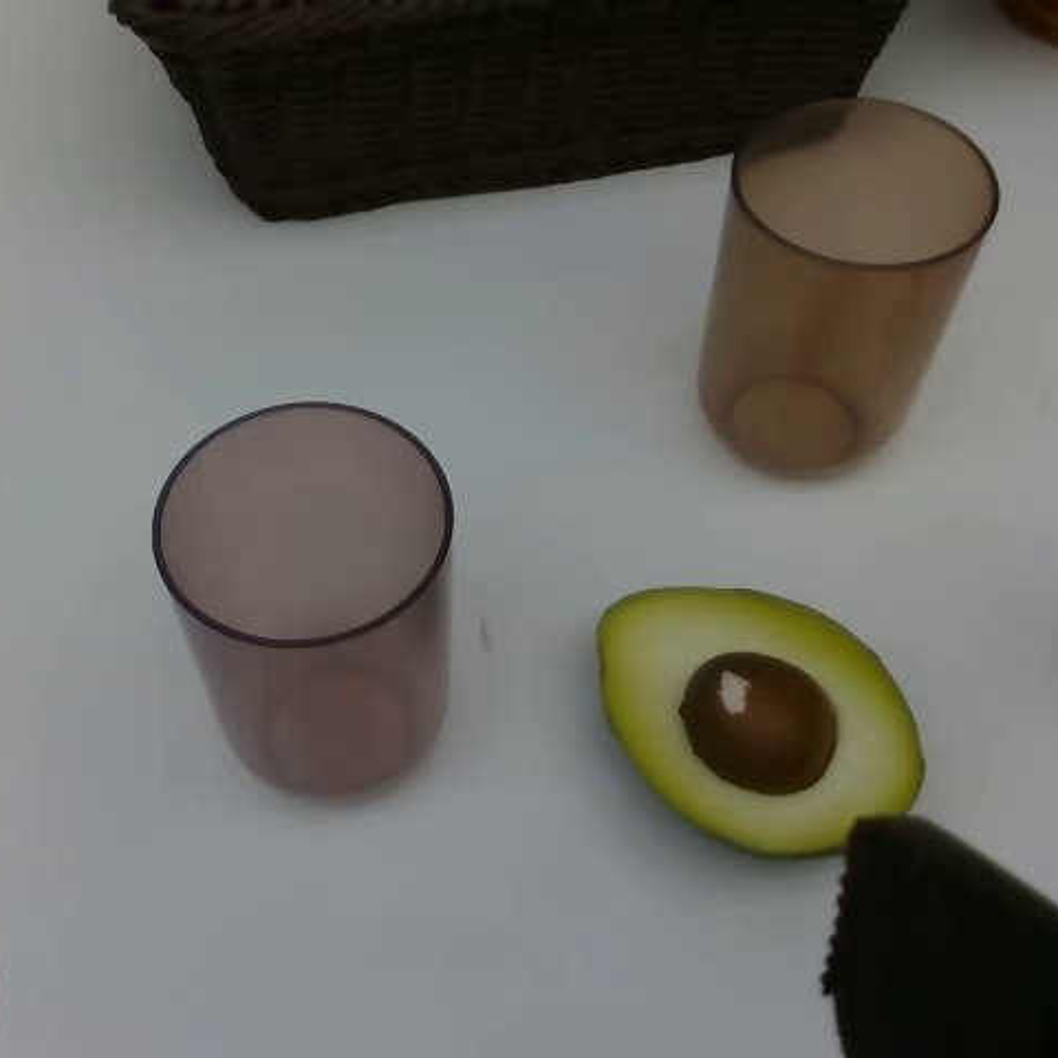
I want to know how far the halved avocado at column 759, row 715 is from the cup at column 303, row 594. 133mm
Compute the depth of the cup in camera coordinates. 395mm
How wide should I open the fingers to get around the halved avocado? 76mm
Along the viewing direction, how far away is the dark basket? 481mm
